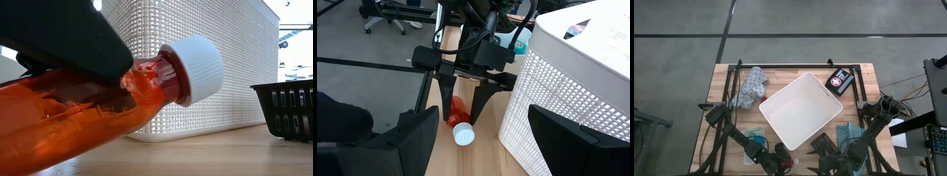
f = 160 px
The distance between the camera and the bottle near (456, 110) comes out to 10.9 in.
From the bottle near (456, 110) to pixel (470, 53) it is 4.3 in.
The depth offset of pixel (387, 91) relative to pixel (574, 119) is 46.6 in.
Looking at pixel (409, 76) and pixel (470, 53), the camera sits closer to pixel (470, 53).
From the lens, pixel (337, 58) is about 59.5 in away.
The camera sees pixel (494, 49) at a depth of 8.0 in.
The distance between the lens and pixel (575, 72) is 5.0 in.
